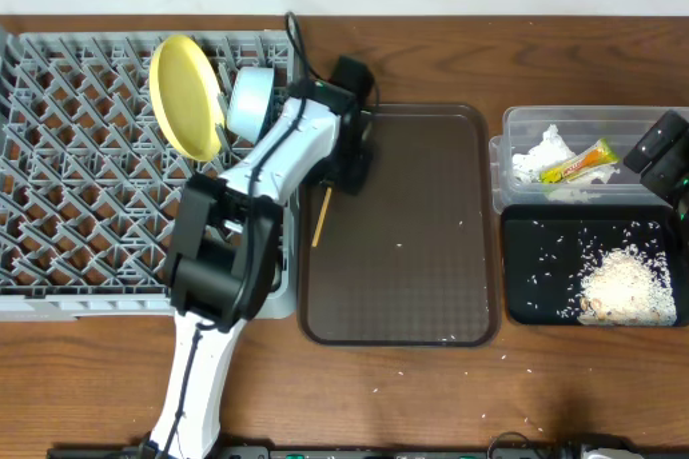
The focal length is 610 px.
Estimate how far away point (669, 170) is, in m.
0.581
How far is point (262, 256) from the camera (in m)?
0.550
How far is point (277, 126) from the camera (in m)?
0.648
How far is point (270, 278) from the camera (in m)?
0.610
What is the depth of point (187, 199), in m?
0.554
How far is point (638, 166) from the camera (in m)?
0.615
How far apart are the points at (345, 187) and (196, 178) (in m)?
0.356
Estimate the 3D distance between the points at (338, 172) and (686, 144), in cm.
43.6
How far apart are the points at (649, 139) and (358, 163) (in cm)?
39.2
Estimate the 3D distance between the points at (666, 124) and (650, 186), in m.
0.060
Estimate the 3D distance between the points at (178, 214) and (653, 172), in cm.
45.4
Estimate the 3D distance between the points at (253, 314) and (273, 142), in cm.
17.5
